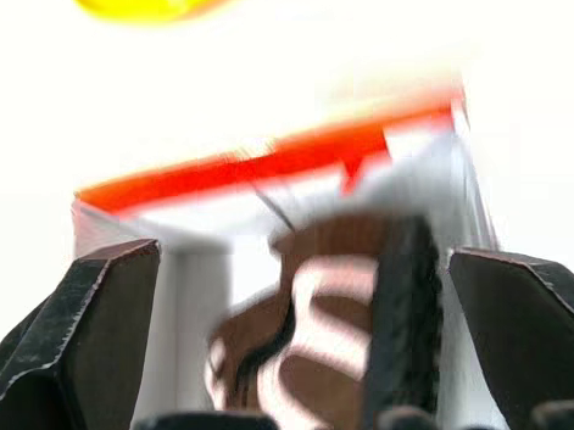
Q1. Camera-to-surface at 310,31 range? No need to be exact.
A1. 11 inches

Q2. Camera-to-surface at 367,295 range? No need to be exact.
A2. 6 inches

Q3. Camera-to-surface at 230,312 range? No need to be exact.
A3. 9 inches

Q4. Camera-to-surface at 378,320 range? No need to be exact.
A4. 6 inches

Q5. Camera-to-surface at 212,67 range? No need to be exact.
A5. 12 inches

